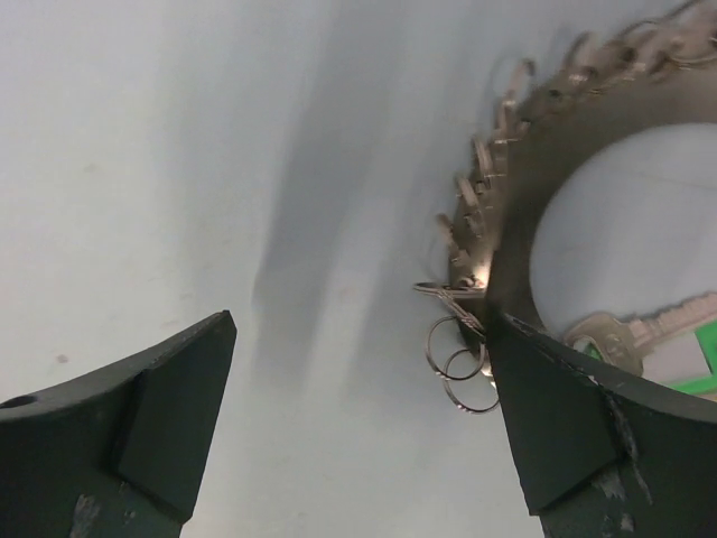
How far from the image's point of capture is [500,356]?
137mm

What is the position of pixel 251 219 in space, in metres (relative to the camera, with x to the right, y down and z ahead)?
(-0.042, -0.020, 0.163)

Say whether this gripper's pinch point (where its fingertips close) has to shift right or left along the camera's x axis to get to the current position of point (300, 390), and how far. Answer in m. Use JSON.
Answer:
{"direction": "left", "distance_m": 0.024}

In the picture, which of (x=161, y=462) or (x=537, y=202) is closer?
(x=161, y=462)

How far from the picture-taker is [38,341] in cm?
19.2

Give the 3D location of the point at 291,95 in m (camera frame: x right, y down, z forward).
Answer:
(-0.025, -0.060, 0.150)

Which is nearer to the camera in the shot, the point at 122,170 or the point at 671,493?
the point at 671,493

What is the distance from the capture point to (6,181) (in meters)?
0.176

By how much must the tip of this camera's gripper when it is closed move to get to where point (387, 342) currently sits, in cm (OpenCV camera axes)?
(1.0, 1.0, 1.8)

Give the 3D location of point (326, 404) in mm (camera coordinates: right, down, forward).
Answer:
(-15, 54, 178)

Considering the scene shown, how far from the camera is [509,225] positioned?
0.485 feet

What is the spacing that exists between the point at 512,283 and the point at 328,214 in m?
0.069

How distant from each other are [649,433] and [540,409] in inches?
1.63

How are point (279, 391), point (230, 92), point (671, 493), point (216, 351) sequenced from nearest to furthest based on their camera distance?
point (671, 493) < point (216, 351) < point (230, 92) < point (279, 391)

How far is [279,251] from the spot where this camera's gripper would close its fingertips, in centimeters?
4.2

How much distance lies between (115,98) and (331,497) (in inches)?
7.14

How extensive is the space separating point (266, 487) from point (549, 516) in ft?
0.430

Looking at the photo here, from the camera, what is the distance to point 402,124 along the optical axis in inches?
5.78

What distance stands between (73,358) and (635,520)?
0.210m

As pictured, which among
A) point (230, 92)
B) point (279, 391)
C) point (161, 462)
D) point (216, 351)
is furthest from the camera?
point (279, 391)

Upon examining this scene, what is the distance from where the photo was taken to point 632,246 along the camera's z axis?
14.5cm

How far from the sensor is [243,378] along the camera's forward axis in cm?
18.1

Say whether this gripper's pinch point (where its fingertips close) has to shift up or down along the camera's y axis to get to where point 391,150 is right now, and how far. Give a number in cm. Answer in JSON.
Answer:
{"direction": "up", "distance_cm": 5.8}

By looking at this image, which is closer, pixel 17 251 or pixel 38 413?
pixel 38 413

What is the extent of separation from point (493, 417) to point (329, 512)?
85 mm

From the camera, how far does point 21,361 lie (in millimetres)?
196

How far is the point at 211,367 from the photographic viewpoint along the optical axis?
0.128 meters
